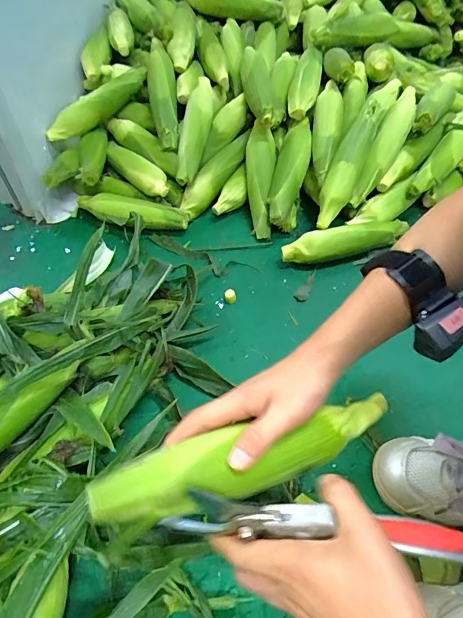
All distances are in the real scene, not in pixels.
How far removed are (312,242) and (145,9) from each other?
697mm

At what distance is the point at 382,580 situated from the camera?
0.722 ft

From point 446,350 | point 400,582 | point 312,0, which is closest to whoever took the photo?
point 400,582

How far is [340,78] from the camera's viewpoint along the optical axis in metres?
0.781

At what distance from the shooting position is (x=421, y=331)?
13.03 inches

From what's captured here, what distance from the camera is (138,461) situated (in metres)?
0.287

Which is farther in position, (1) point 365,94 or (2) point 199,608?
(1) point 365,94

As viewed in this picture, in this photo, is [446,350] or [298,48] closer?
[446,350]

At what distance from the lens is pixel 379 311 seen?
0.334 meters

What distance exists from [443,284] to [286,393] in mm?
169

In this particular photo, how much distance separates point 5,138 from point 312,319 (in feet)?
2.218

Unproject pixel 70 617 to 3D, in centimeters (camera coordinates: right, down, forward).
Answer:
(-16.4, 31.4, 40.6)

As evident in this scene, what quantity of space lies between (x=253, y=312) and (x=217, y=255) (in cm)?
14.5

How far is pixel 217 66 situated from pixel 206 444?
79.6cm

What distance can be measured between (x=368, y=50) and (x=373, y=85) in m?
0.106

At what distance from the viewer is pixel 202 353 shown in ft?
1.972

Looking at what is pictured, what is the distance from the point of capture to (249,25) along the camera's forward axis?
95.1 centimetres

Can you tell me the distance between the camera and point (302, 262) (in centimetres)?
70.9

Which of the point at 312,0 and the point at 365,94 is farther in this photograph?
the point at 312,0

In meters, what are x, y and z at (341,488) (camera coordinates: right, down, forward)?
(0.071, 0.116, 0.259)

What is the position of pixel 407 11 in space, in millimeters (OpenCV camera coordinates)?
(488, -824, 1107)

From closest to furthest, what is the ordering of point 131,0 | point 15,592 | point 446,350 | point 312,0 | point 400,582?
point 400,582 → point 446,350 → point 15,592 → point 131,0 → point 312,0

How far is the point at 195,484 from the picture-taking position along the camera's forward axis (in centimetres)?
27.6
